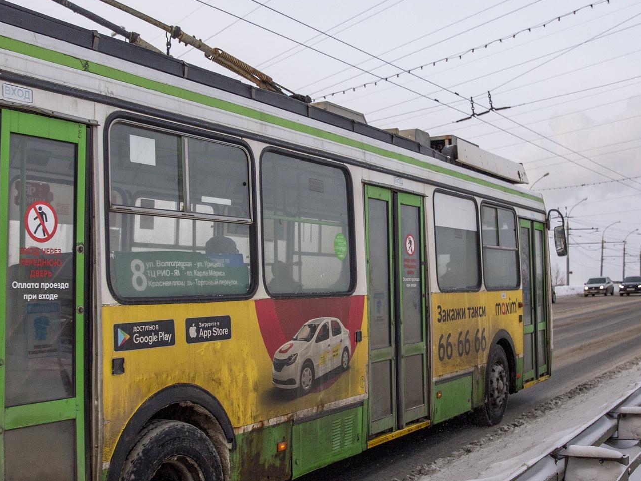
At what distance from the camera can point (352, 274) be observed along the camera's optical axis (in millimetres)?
6034

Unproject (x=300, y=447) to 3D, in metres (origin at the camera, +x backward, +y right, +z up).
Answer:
(-5.26, -0.14, -1.57)

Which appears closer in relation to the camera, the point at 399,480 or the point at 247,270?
the point at 247,270

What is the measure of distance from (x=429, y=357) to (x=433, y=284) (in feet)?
2.52

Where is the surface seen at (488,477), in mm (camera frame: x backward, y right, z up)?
(-5653, 1394, -1956)

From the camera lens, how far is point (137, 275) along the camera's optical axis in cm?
406

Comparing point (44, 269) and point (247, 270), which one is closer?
point (44, 269)

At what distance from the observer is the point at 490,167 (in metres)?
9.08

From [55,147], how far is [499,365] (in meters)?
6.70

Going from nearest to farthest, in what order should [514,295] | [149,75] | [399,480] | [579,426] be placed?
1. [149,75]
2. [399,480]
3. [579,426]
4. [514,295]

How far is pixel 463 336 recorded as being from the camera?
25.9 ft

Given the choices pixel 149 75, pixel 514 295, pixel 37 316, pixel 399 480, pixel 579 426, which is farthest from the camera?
pixel 514 295

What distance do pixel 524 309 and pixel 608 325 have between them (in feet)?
49.5

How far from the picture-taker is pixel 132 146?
13.6ft

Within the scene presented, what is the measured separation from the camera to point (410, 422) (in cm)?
680

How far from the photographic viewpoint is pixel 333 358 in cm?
568

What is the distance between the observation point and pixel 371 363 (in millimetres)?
6235

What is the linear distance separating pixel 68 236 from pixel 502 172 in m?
6.92

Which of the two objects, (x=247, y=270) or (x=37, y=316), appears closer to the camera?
(x=37, y=316)

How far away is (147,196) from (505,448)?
16.4 ft

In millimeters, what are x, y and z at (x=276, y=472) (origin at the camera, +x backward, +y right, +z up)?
(-5017, -308, -1675)

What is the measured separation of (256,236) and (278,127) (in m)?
0.91

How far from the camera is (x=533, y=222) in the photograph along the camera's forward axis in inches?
405
